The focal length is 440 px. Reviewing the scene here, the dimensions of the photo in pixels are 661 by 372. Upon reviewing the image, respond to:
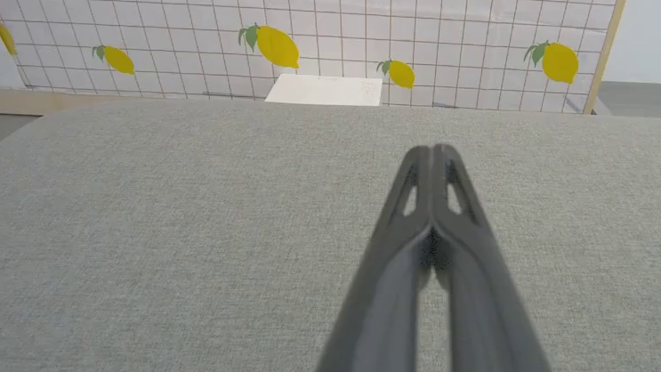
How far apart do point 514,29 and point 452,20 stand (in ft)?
0.425

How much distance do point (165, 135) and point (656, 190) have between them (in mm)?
399

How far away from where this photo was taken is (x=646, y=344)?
20.5 cm

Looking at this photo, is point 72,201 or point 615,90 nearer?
point 72,201

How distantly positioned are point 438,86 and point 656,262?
72.3 cm

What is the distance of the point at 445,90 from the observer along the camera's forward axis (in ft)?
2.998

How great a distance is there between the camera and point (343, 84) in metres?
0.911

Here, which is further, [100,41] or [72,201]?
[100,41]

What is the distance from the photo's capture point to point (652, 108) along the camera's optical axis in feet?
3.391

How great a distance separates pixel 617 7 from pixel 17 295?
948 millimetres

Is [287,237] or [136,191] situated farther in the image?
[136,191]

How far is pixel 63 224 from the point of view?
0.317 m

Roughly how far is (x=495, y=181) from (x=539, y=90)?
68.6 centimetres

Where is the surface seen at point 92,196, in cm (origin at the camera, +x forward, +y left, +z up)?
(33.8, 16.4, -0.5)

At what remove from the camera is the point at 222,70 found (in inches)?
38.40

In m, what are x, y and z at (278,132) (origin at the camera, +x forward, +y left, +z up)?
(0.391, 0.045, 0.048)

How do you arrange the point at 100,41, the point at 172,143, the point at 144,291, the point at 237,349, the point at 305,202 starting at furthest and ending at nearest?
the point at 100,41
the point at 172,143
the point at 305,202
the point at 144,291
the point at 237,349

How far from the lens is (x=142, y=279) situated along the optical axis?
272 millimetres

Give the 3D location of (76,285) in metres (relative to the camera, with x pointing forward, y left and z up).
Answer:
(0.275, 0.138, -0.053)

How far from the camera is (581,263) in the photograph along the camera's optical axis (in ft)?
0.808

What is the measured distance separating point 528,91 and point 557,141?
0.604 metres

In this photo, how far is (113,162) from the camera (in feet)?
1.218

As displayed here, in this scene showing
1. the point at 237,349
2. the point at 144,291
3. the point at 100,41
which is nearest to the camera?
the point at 237,349
